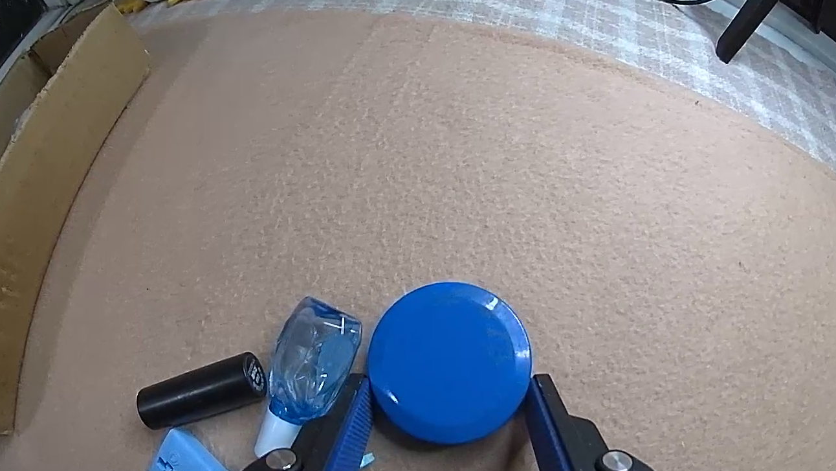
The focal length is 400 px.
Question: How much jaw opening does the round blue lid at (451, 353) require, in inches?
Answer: 1.9

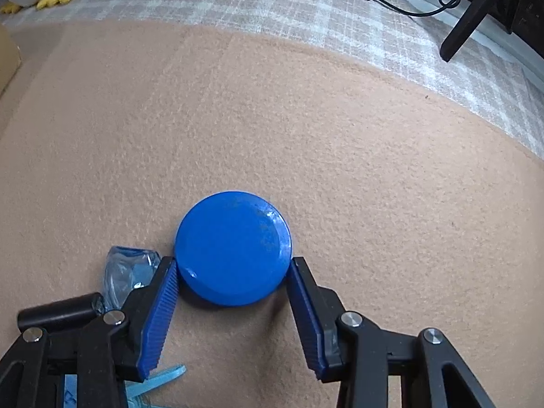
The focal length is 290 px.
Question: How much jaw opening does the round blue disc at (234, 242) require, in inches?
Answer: 1.9

